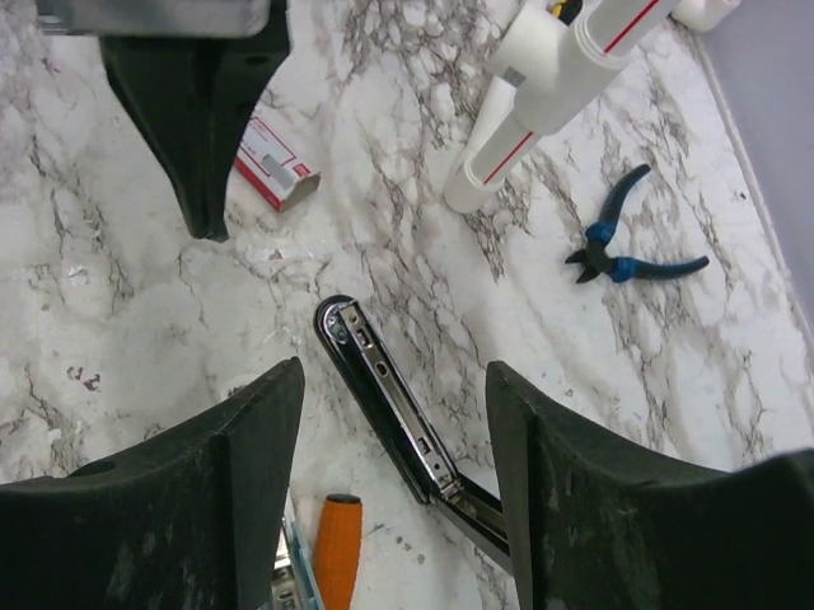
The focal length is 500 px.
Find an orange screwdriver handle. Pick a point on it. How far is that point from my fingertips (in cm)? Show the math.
Where the fingertips would meet: at (391, 374), depth ≈ 14.9 cm
Orange screwdriver handle: at (337, 552), depth ≈ 28.6 cm
Forward = object depth − fingertip depth = 28.6 − 14.9 = 13.7 cm
Right of the fingertips ≈ -3.6 cm
Down from the fingertips ≈ 12.1 cm
Total distance = √(forward² + right² + down²) = √(13.7² + (-3.6)² + 12.1²) = 18.6 cm
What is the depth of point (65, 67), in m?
0.340
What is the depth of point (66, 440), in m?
0.282
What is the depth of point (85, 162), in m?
0.327
